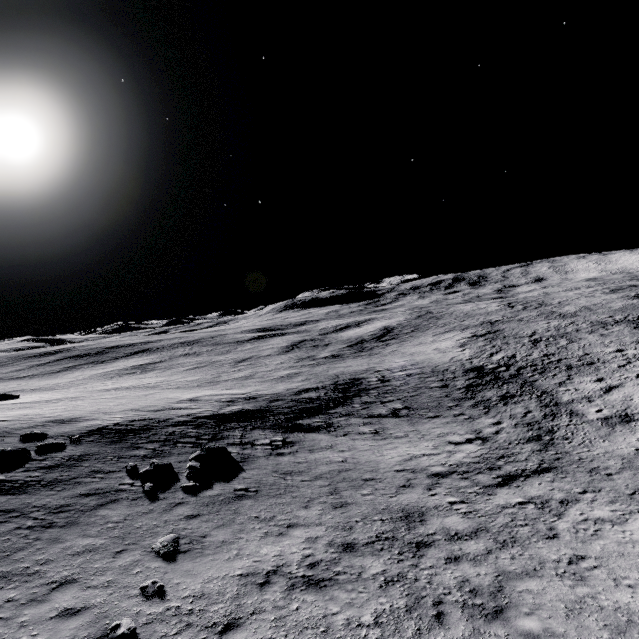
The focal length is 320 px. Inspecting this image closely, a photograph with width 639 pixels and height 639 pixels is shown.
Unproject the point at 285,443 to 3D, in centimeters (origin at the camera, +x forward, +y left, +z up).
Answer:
(1850, 199, -720)

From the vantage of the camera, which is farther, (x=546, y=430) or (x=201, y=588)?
(x=546, y=430)

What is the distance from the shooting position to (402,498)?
1288 cm

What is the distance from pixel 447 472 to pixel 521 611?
800 centimetres

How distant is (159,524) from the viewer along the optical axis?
10227mm

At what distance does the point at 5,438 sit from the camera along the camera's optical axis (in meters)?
16.2

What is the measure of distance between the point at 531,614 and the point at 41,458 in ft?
61.1

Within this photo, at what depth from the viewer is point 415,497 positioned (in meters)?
13.0

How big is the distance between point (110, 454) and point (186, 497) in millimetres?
5986

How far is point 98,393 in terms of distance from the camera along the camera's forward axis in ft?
111

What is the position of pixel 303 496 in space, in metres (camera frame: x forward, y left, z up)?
(12.77, 0.66, -7.09)

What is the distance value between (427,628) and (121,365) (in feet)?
238

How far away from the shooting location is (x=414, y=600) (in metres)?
7.61

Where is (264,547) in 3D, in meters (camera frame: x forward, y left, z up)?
(9.47, 1.64, -6.76)

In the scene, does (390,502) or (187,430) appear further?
(187,430)

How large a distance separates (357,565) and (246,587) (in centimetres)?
305

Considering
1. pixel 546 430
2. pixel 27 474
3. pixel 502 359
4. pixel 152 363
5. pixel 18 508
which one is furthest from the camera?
pixel 152 363

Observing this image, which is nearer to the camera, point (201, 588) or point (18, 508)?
point (201, 588)

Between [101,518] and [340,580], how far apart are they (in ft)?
25.7

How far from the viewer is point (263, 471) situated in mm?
14875

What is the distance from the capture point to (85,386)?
43.2m

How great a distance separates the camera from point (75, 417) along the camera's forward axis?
20.4 metres

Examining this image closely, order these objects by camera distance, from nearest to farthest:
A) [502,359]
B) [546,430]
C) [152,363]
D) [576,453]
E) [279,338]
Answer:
[576,453], [546,430], [502,359], [152,363], [279,338]
